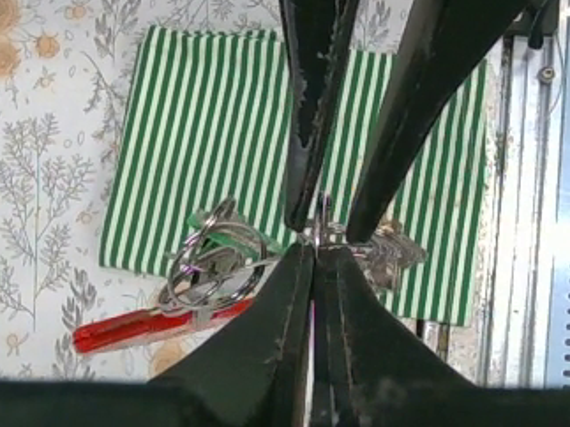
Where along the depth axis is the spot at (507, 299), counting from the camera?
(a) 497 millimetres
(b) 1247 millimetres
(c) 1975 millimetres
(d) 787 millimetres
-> (a) 497 millimetres
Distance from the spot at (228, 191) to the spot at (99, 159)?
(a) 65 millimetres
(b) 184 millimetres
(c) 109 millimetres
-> (c) 109 millimetres
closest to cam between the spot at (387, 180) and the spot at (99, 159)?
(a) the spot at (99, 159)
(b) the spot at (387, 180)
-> (b) the spot at (387, 180)
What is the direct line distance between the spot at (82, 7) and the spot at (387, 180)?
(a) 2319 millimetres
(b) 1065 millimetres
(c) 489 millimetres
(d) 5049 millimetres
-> (c) 489 millimetres
